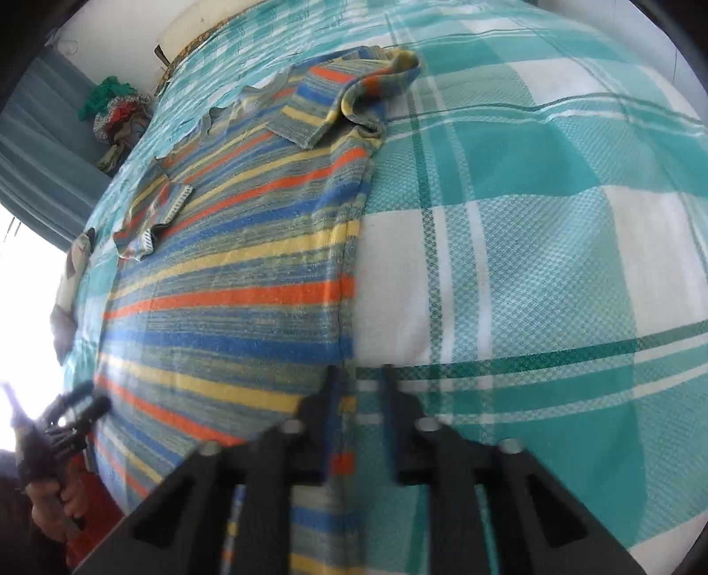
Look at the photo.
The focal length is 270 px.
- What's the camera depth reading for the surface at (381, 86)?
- around 15.1cm
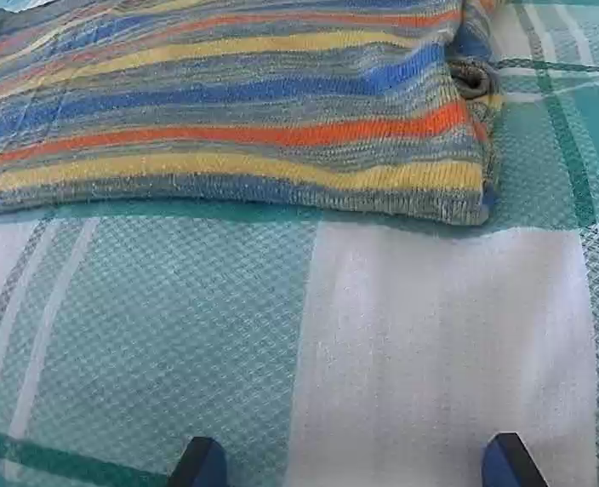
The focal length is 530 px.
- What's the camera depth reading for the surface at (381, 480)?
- around 10.1cm
